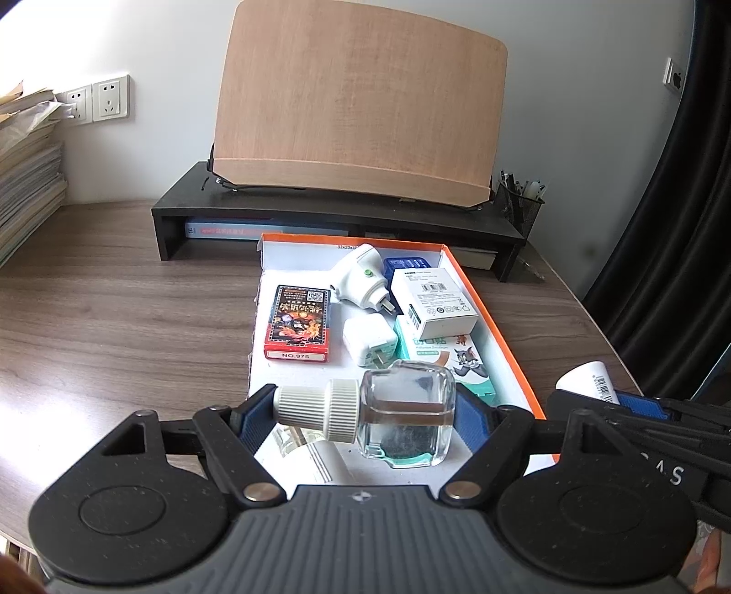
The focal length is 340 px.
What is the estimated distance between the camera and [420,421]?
4.83 inches

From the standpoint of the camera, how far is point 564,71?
44.1 cm

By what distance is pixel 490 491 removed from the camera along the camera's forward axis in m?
0.060

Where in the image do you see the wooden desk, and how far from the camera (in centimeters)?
[114, 310], 30.8 centimeters

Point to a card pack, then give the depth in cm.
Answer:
[297,324], 31.2 cm

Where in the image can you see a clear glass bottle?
(406, 416)

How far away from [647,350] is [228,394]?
0.825 meters

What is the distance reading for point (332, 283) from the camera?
1.171 ft

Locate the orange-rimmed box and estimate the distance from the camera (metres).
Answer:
(499,347), 0.301 metres

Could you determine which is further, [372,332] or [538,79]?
[538,79]

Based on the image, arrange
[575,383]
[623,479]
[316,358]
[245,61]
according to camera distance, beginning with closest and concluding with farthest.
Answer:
1. [623,479]
2. [575,383]
3. [316,358]
4. [245,61]

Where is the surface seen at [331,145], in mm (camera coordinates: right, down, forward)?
(-42, -214, 401)

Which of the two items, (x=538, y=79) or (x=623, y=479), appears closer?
(x=623, y=479)

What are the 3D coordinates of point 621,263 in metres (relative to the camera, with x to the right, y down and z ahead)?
(0.627, -0.120, 0.651)

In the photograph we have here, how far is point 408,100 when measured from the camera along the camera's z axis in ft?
1.263

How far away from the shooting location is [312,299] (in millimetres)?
342

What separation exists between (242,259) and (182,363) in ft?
0.582

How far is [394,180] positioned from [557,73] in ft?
1.399

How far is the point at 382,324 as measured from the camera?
1.039 ft

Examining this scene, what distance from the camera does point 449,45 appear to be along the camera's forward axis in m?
0.351

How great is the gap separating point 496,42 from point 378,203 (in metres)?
0.316
